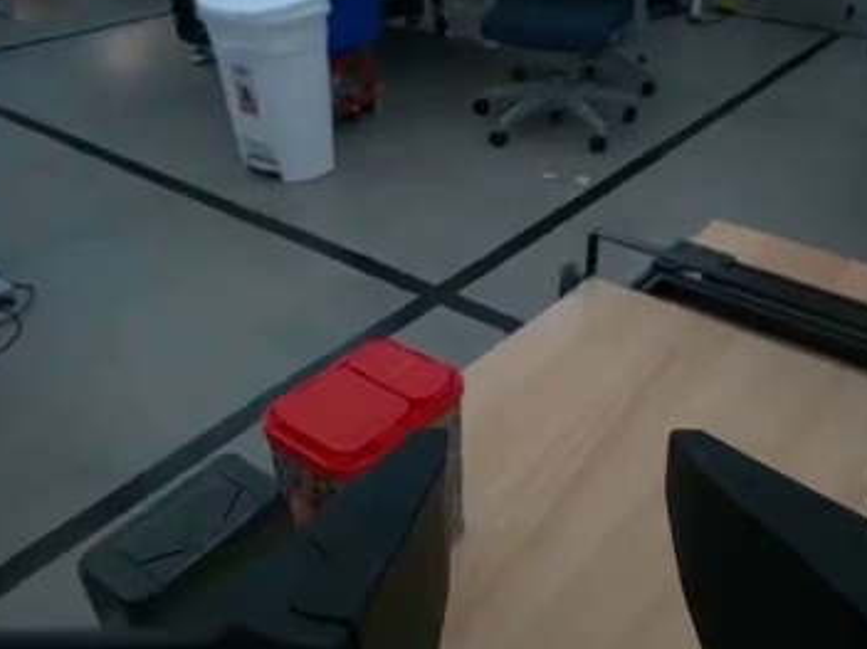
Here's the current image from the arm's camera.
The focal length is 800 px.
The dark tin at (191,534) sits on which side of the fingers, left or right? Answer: left
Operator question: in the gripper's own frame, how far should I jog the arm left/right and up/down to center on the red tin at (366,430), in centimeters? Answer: left 5 cm, down 7 cm
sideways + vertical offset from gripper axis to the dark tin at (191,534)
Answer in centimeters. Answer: left 10 cm, down 8 cm
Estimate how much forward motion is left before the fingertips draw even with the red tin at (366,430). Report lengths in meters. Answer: approximately 0.14 m
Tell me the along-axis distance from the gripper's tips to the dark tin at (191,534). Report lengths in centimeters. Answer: approximately 10 cm
